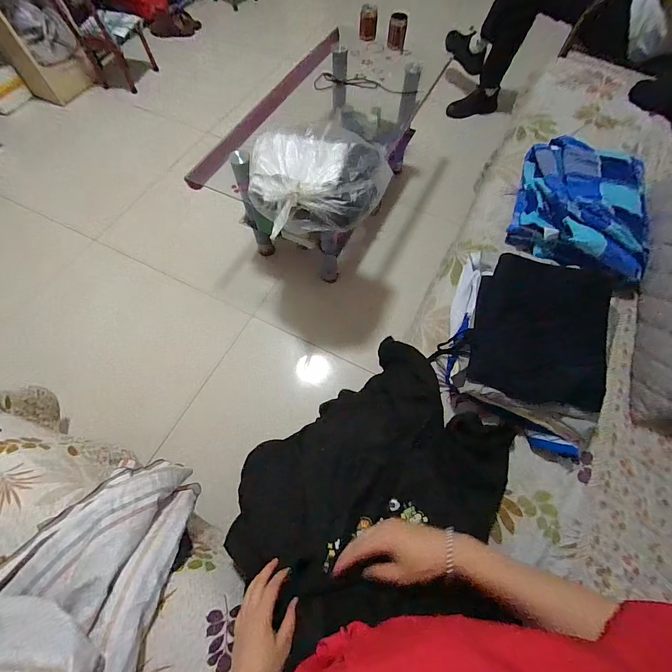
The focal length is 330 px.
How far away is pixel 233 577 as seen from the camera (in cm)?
61.5

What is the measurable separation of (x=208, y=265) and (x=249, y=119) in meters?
0.63

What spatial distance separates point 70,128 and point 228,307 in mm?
1790

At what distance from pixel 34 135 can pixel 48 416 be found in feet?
6.22

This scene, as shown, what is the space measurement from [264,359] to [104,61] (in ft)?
7.04

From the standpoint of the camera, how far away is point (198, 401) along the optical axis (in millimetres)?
1154

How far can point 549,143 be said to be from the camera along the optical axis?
914 mm

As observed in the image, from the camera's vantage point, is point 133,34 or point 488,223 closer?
point 488,223

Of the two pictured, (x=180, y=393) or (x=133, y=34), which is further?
(x=133, y=34)

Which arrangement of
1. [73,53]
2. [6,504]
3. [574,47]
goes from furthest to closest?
1. [73,53]
2. [574,47]
3. [6,504]

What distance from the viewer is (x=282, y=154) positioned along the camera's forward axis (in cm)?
88.5

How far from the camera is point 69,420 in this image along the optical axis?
1112 mm

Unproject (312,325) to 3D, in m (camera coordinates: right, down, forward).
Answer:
(-0.104, -0.044, 1.461)

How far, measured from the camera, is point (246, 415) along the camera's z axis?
3.871 feet

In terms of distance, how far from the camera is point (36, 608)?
477 millimetres

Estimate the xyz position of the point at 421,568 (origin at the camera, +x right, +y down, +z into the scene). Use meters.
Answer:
(0.103, 0.280, 0.402)

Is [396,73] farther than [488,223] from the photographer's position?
Yes

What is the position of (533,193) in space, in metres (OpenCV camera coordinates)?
(0.512, -0.369, 0.863)

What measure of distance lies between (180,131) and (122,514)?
240.6cm

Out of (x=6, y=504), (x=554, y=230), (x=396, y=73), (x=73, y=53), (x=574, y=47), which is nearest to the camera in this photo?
(x=6, y=504)

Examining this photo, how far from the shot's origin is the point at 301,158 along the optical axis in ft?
2.88

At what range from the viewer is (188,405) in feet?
3.76

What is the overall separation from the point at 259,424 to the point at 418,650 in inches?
39.37
